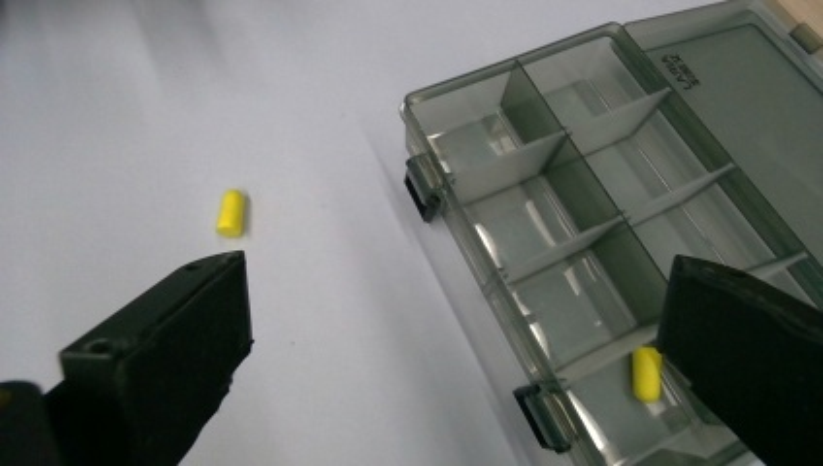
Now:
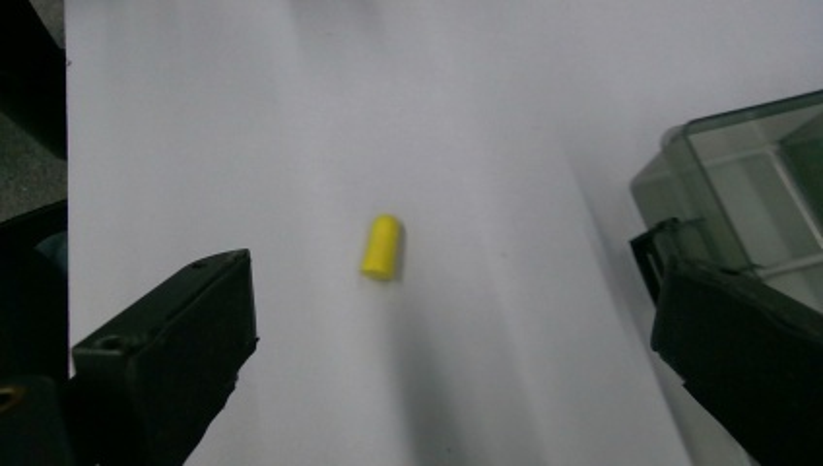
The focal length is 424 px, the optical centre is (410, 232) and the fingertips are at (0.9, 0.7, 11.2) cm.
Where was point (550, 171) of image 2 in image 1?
[352, 145]
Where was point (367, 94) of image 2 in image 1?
[214, 107]
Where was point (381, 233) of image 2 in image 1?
[230, 202]
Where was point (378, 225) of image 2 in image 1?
[228, 196]
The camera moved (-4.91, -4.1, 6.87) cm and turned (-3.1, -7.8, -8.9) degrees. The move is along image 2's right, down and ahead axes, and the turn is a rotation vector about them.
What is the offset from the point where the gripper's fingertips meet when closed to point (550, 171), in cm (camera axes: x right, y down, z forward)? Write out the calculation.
Match in image 1: (352, 145)
Lens distortion: small
Corrected for the turn = (352, 145) rotated by (3.1, 7.8, 8.9) degrees = (425, 118)
Disparity in x = 425 - 550 = -125 px
Pixels from centre = 425 - 410 = 15 px
Depth = (focal length · move right - pixels from centre · move ahead) / disparity = (424 · (-4.91) - 15 · 6.87) / (-125) = (-2081.84 - 103.05) / (-125) = -2184.89 / (-125) = 17.5 cm
Right of the camera = (x - centre x) · depth / focal length = (550 - 410) · 17.5 / 424 = 5.8 cm
Down from the camera = (y - centre y) · depth / focal length = (171 - 232) · 17.5 / 424 = -2.5 cm
From the fingertips = (right, down, depth) - fingertips = (5.8, -2.5, 17.5) - (0.9, 0.7, 11.2) = (4.9, -3.2, 6.3) cm
Would the fingertips close on that exact spot? no
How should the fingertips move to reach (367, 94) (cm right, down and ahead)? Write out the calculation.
Match in image 1: (214, 107)
Lens distortion: small
Corrected for the turn = (214, 107) rotated by (3.1, 7.8, 8.9) degrees = (299, 65)
Disparity in x = 299 - 367 = -68 px
Pixels from centre = 299 - 410 = -111 px
Depth = (focal length · move right - pixels from centre · move ahead) / disparity = (424 · (-4.91) - (-111) · 6.87) / (-68) = (-2081.84 - (-762.57)) / (-68) = -1319.27 / (-68) = 19.4 cm
Right of the camera = (x - centre x) · depth / focal length = (367 - 410) · 19.4 / 424 = -2.0 cm
Down from the camera = (y - centre y) · depth / focal length = (94 - 232) · 19.4 / 424 = -6.3 cm
From the fingertips = (right, down, depth) - fingertips = (-2.0, -6.3, 19.4) - (0.9, 0.7, 11.2) = (-2.9, -7.0, 8.2) cm
Would the fingertips close on that exact spot? no
